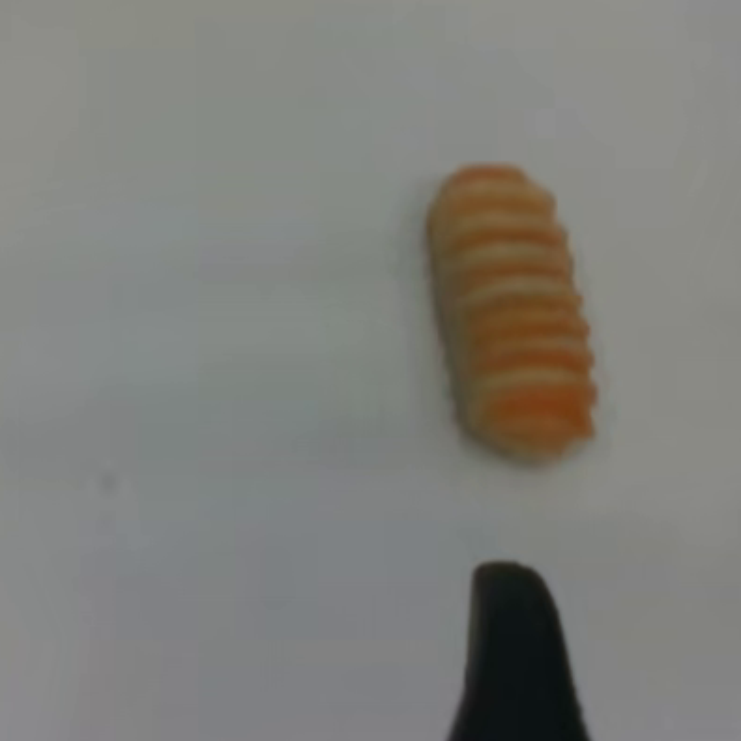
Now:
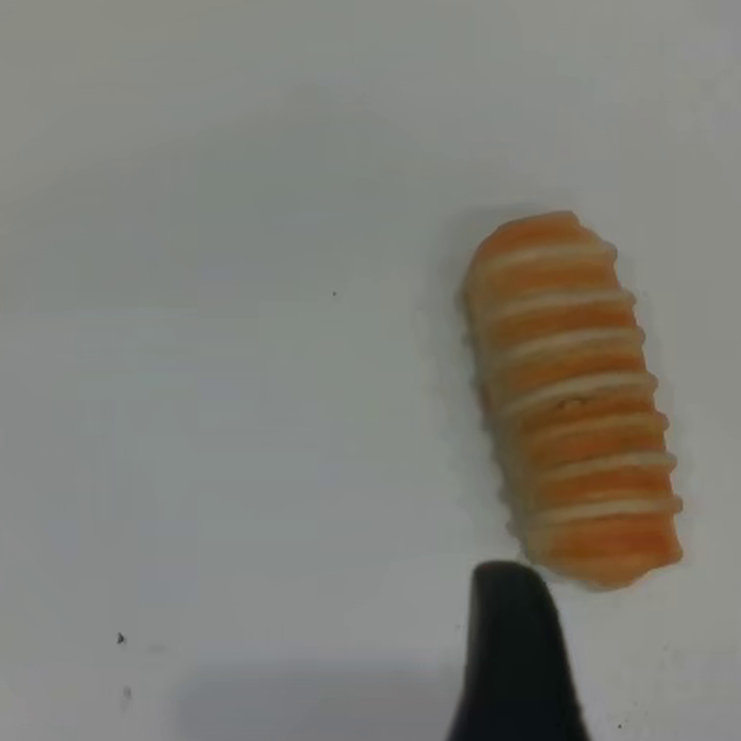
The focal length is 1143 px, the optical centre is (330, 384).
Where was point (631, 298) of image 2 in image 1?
[563, 232]
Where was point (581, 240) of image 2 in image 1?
[525, 184]
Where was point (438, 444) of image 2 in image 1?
[397, 346]
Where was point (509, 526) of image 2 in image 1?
[453, 415]
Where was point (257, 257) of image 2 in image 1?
[256, 194]
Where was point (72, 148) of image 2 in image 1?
[110, 102]
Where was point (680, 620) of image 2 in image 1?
[594, 497]
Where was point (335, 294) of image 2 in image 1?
[320, 227]
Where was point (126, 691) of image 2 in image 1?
[107, 520]
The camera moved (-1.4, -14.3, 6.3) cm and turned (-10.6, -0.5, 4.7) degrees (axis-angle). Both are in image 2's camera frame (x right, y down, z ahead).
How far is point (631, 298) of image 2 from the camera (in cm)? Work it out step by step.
Same point in image 1: (563, 232)
Lens distortion: small
With the camera's turn undone = (563, 232) rotated by (10.6, 0.5, -4.7) degrees = (561, -12)
Parallax in y = -12 - 298 = -310 px
Pixels from centre = -12 - 384 = -396 px
Depth = (focal length · move down - pixels from centre · move ahead) / parallax = (1143 · (-14.3) - (-396) · 6.3) / (-310) = (-16344.9 - (-2494.8)) / (-310) = -13850.1 / (-310) = 44.7 cm
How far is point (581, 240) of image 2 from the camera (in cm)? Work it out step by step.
Same point in image 1: (525, 184)
Lens distortion: small
With the camera's turn undone = (525, 184) rotated by (10.6, 0.5, -4.7) degrees = (519, -61)
Parallax in y = -61 - 240 = -301 px
Pixels from centre = -61 - 384 = -445 px
Depth = (focal length · move down - pixels from centre · move ahead) / parallax = (1143 · (-14.3) - (-445) · 6.3) / (-301) = (-16344.9 - (-2803.5)) / (-301) = -13541.4 / (-301) = 45.0 cm
